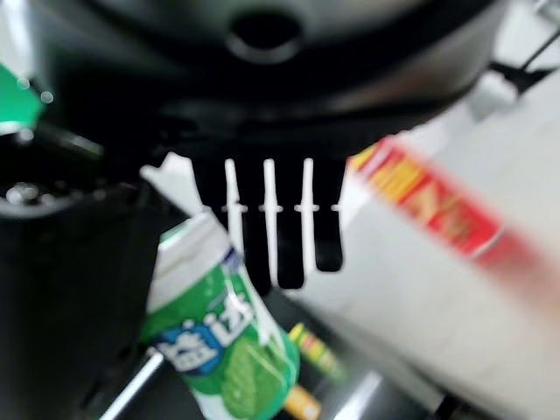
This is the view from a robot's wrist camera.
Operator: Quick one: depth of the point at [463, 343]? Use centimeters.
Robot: Approximately 25.9 cm.
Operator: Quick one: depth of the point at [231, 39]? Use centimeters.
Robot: Approximately 4.5 cm.
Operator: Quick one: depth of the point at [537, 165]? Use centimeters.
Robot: Approximately 34.7 cm.
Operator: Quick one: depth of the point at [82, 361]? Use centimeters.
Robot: Approximately 6.2 cm.
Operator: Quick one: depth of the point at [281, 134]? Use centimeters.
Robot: Approximately 6.3 cm.
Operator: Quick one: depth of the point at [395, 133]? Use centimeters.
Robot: Approximately 6.5 cm.
